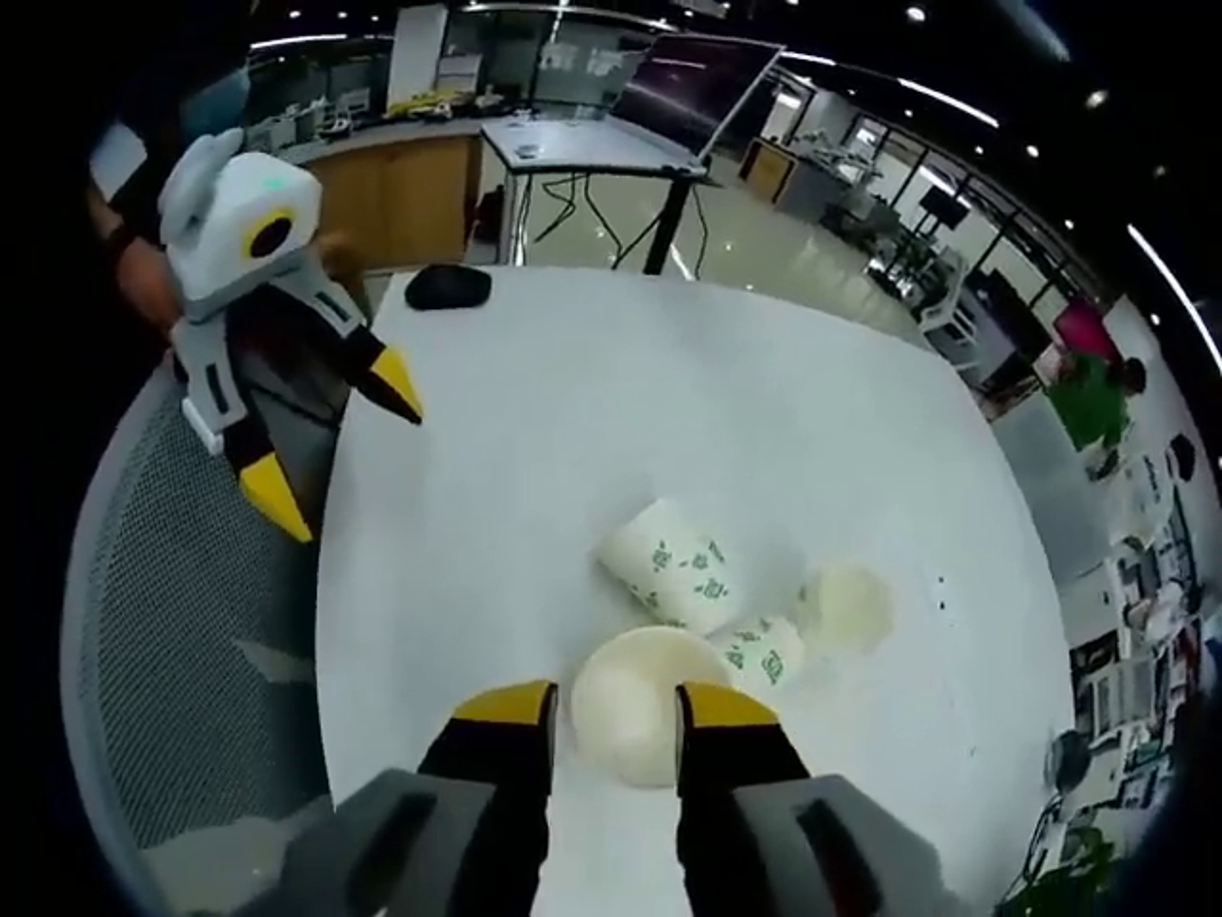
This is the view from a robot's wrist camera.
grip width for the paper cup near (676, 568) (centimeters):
5.7
